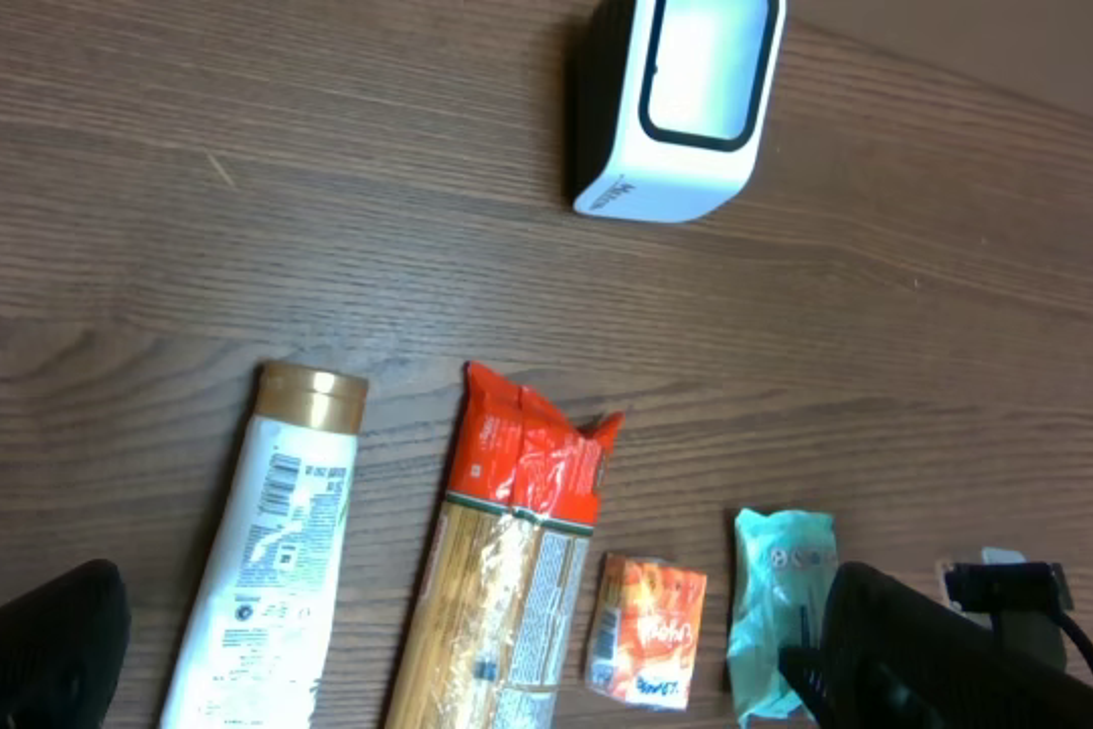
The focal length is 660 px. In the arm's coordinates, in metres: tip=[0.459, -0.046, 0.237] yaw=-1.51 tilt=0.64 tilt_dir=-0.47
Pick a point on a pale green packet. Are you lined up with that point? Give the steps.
Pale green packet: at (784, 539)
Where the gripper would land, going straight down: (298, 479)
Offset right in the image ≈ 0.306 m
Offset up in the image ≈ -0.047 m
Image right, in the arm's axes = (cos(yaw), sin(yaw)) = (cos(-1.51), sin(-1.51)) = (0.061, -0.998)
Image up, in the arm's axes = (-sin(yaw), cos(yaw)) = (0.998, 0.061)
Move = offset right × image right + offset up × image up = 0.306 × (0.061, -0.998) + (-0.047) × (0.998, 0.061) = (-0.028, -0.308) m
Target = tip + move = (0.459, -0.046) + (-0.028, -0.308) = (0.431, -0.354) m
Length of the move = √((-0.028)² + (-0.308)²) = 0.309 m
Lined up (within 0.02 m)? 0.309 ≥ 0.02, so no
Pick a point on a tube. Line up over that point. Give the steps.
Tube: at (249, 665)
Where the gripper would land, going straight down: (298, 479)
Offset right in the image ≈ -0.017 m
Offset up in the image ≈ -0.081 m
Image right, in the arm's axes = (cos(yaw), sin(yaw)) = (cos(-1.51), sin(-1.51)) = (0.061, -0.998)
Image up, in the arm's axes = (-sin(yaw), cos(yaw)) = (0.998, 0.061)
Move = offset right × image right + offset up × image up = -0.017 × (0.061, -0.998) + (-0.081) × (0.998, 0.061) = (-0.082, 0.012) m
Target = tip + move = (0.459, -0.046) + (-0.082, 0.012) = (0.377, -0.034) m
Length of the move = √((-0.082)² + 0.012²) = 0.083 m
Lined up before moving (within 0.02 m)? 0.083 ≥ 0.02, so no
